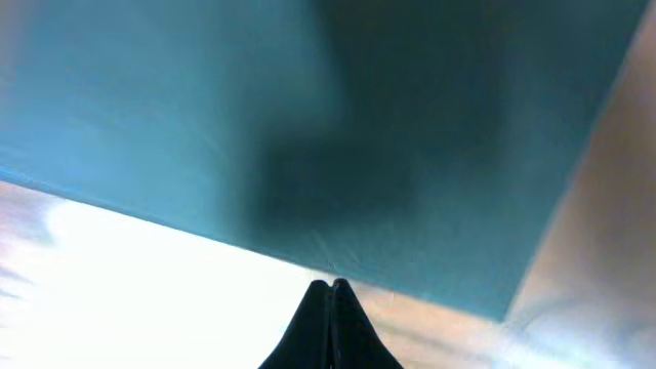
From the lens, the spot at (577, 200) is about 237 millimetres away.
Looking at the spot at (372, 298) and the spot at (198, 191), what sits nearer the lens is the spot at (198, 191).
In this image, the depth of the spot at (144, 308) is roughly 203 millimetres.
